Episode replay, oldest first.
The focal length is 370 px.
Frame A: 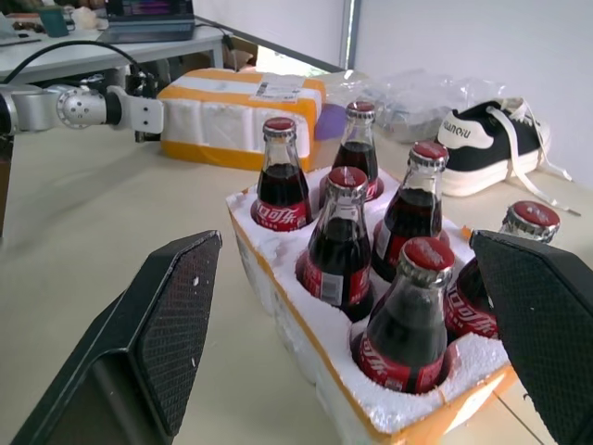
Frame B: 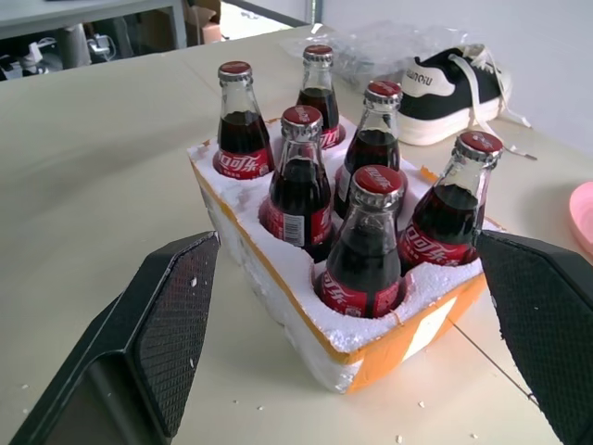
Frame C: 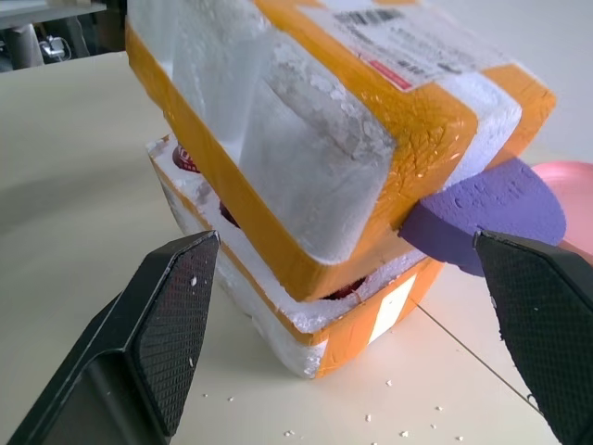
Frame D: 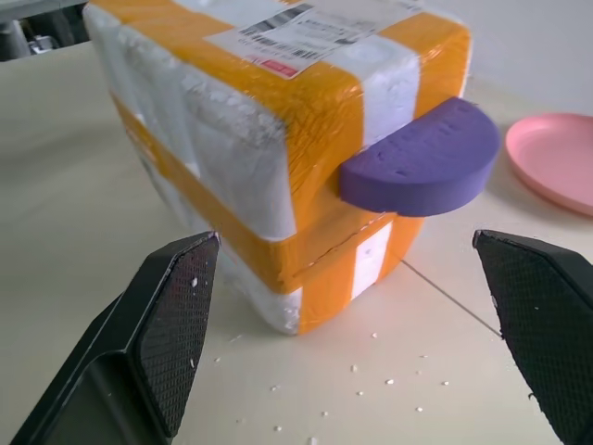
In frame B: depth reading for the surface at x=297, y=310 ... 24.6 cm
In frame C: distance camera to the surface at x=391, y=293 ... 25.8 cm
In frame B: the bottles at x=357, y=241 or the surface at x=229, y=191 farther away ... the surface at x=229, y=191
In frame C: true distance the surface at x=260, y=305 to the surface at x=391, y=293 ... 9.3 cm
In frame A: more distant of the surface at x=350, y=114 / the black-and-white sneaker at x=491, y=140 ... the black-and-white sneaker at x=491, y=140
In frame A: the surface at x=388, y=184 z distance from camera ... 38.2 cm
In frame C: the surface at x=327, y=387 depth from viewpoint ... 28.5 cm
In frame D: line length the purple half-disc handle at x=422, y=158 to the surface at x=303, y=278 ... 10.0 cm
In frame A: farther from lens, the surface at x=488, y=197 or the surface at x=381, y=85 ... the surface at x=381, y=85
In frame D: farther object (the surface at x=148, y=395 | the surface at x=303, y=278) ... the surface at x=303, y=278
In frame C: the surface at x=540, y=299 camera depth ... 7.4 cm
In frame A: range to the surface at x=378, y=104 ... 66.5 cm
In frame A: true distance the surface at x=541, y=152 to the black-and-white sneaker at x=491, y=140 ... 15.1 cm
